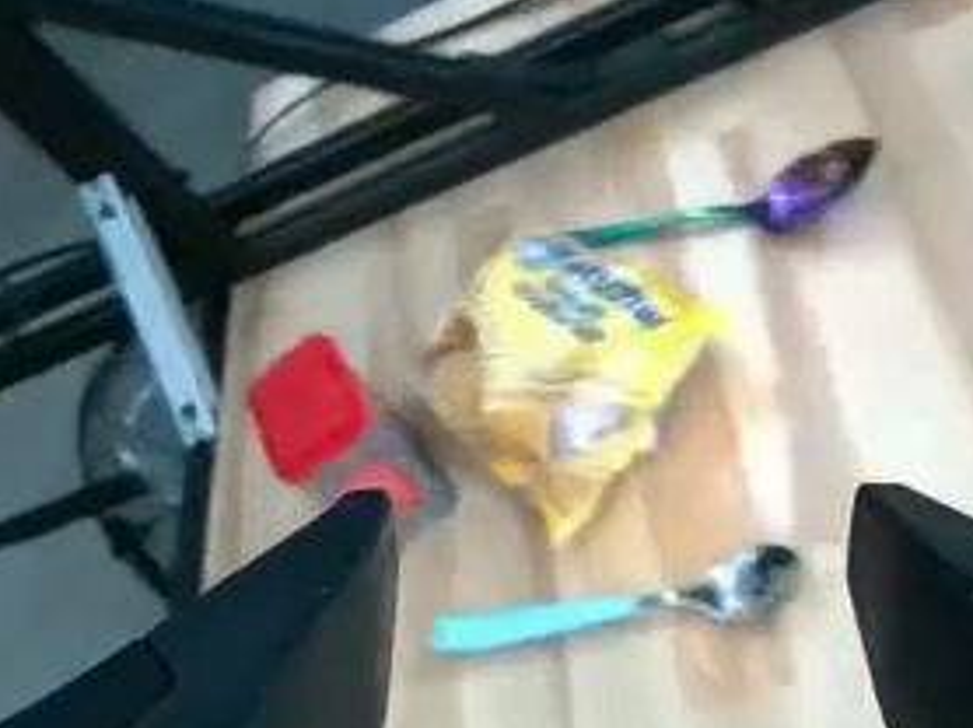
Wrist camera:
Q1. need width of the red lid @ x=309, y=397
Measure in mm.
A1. 45 mm

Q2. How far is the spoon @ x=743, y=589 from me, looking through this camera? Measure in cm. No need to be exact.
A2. 42 cm

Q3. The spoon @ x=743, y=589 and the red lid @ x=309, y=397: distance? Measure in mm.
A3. 193 mm

